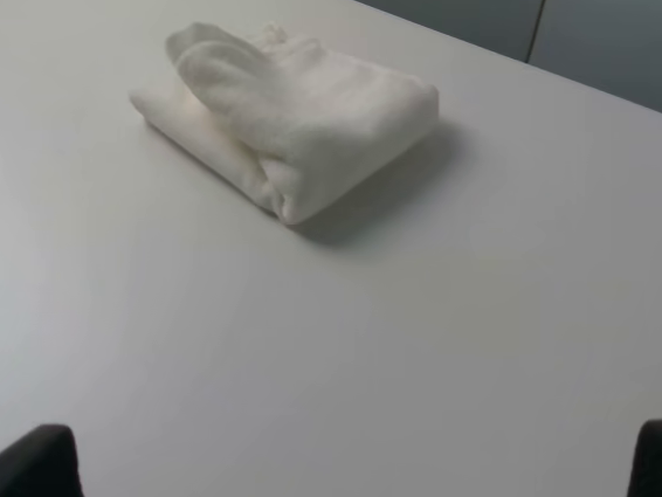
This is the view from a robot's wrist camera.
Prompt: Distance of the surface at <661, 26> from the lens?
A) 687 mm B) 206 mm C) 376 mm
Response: A

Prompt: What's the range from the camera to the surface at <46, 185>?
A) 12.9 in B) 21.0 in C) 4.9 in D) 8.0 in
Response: B

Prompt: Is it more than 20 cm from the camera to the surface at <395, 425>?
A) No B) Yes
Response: B

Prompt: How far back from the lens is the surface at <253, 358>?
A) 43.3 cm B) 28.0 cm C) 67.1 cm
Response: A

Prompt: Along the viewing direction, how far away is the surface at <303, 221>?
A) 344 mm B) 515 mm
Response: B

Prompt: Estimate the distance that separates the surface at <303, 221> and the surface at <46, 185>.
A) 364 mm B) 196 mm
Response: B

